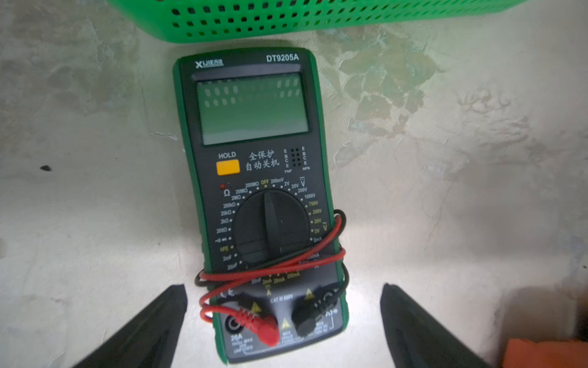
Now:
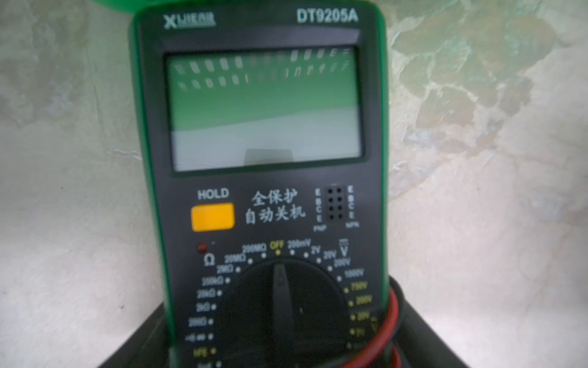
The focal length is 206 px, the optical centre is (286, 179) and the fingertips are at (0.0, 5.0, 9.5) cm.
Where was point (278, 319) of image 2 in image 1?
[269, 224]
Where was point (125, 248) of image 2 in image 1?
[161, 201]
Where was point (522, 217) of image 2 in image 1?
[423, 177]
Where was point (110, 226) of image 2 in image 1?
[152, 185]
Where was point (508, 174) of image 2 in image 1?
[413, 149]
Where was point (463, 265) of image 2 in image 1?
[389, 209]
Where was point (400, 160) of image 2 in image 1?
[346, 140]
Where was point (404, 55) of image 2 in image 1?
[346, 74]
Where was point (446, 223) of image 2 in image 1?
[377, 181]
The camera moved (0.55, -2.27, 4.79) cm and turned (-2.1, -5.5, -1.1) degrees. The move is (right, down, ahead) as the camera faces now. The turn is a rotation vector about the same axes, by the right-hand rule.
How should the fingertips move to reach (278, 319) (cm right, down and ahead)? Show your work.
In image 1: (269, 224)
Lens distortion: small
Without the rotation = (269, 224) rotated by (2.1, 5.5, 1.1) degrees = (288, 216)
Parallax in y = 216 - 319 = -103 px
Pixels from centre = 216 - 179 = 37 px
Depth = (focal length * move down - pixels from centre * move ahead) / parallax = (206 * (-2.27) - 37 * 4.79) / (-103) = (-467.62 - 177.23) / (-103) = -644.85 / (-103) = 6.3 cm
Right of the camera ≈ -0.2 cm
Down from the camera ≈ 4.0 cm
Offset = (right, down, depth) - fingertips = (-0.2, 4.0, 6.3) - (0.0, 5.0, 9.5) = (-0.2, -1.0, -3.2) cm
Would closing now pinch that exact spot? no
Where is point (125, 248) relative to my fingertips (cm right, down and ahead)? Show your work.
In image 1: (161, 201)
Lens distortion: small
Without the rotation = (161, 201) rotated by (2.1, 5.5, 1.1) degrees = (187, 190)
Parallax in x = 187 - 125 = 62 px
Pixels from centre = 187 - 286 = -99 px
Depth = (focal length * move right - pixels from centre * move ahead) / parallax = (206 * 0.55 - (-99) * 4.79) / 62 = (113.3 - (-474.21)) / 62 = 587.51 / 62 = 9.5 cm
Right of the camera ≈ -7.4 cm
Down from the camera ≈ 3.0 cm
Offset = (right, down, depth) - fingertips = (-7.4, 3.0, 9.5) - (0.0, 5.0, 9.5) = (-7.4, -2.0, 0.0) cm
Would closing now pinch that exact spot? no
